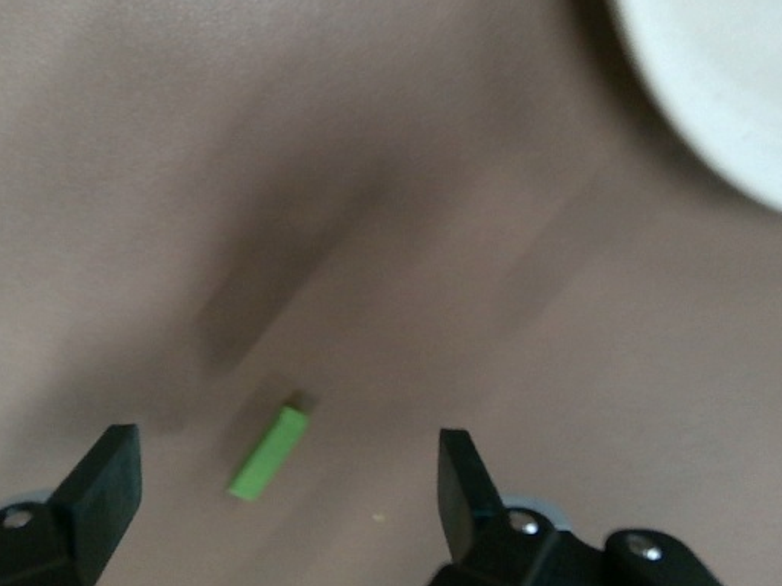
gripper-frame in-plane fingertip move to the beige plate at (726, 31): right by 12.2 cm, then up by 11.5 cm
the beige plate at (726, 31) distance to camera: 16.4 cm
